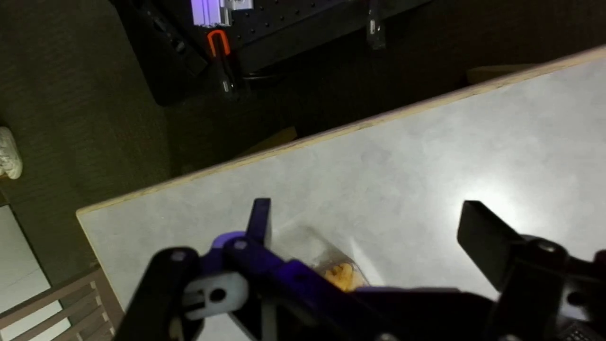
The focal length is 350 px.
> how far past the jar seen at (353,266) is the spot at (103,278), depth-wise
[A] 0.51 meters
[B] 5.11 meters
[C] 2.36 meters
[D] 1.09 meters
[A] 0.51 meters
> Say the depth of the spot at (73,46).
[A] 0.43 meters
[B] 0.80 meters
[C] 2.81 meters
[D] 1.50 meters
[D] 1.50 meters
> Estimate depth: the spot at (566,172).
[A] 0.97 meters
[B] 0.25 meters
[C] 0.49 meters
[C] 0.49 meters
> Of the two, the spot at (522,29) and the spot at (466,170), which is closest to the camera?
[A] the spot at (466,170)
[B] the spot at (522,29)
[A] the spot at (466,170)
